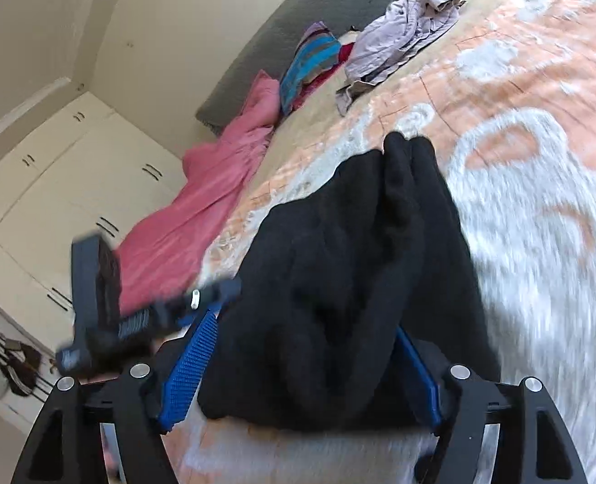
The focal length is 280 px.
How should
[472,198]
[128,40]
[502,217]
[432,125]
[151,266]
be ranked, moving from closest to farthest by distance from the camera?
[502,217]
[472,198]
[432,125]
[151,266]
[128,40]

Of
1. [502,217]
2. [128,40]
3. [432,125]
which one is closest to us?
[502,217]

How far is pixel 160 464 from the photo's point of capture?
0.130ft

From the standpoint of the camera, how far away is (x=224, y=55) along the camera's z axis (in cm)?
188.2

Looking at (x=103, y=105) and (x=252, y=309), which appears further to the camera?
(x=103, y=105)

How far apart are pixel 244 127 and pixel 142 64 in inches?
68.57

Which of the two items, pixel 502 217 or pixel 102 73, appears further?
pixel 102 73

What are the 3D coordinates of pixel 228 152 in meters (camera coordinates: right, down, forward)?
(-0.336, -0.433, 1.276)

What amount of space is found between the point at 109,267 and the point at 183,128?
275.9 cm

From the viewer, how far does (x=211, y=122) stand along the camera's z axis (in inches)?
86.18

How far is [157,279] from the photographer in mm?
795

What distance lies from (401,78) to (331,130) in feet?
0.605

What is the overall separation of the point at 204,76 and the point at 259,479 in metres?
2.633

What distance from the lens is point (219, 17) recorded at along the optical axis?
5.363 feet

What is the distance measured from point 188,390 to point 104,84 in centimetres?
356.1

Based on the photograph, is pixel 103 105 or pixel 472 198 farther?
pixel 103 105

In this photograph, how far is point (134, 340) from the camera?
0.151 metres

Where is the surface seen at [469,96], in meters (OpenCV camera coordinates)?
(0.178, -0.152, 0.220)

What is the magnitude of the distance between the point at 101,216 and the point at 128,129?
1.155 m

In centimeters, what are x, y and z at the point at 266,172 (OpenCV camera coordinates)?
(-11.0, -24.2, 94.4)

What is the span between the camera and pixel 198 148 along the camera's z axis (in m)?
1.578

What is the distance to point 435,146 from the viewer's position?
0.231 meters

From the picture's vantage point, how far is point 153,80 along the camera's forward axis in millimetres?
2149
